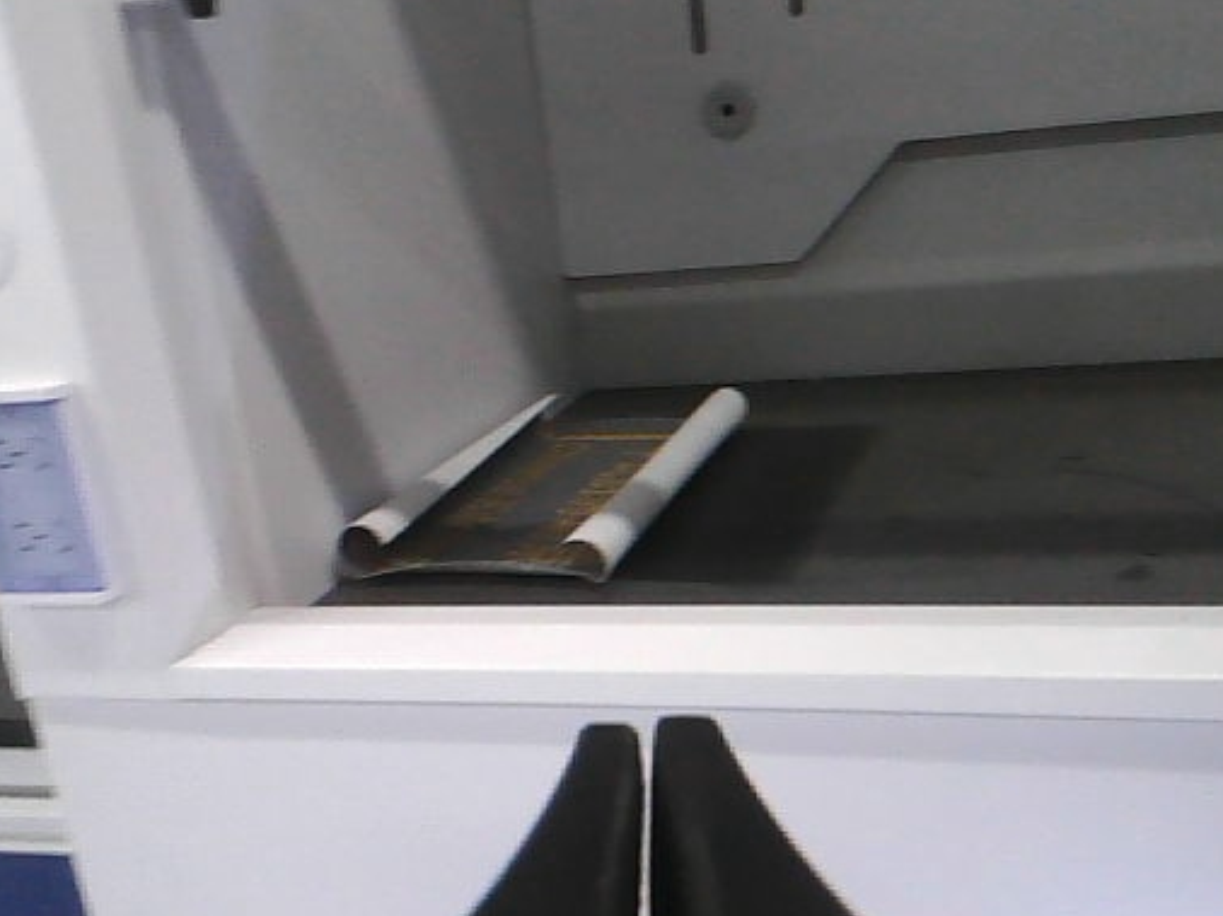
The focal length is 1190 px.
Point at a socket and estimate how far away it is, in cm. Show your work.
Pixel: (25, 499)
Opposite edges: (2, 394), (47, 592)
Size in pixels = √((47 − 2)² + (592 − 394)²) = 203 px
Real size ≈ 10.6 cm
Depth = focal length × real size / size in pixels = 1190 × 10.6 / 203 = 62.1 cm
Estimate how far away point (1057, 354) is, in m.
1.241
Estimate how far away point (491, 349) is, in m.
1.070
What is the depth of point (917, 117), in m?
1.180
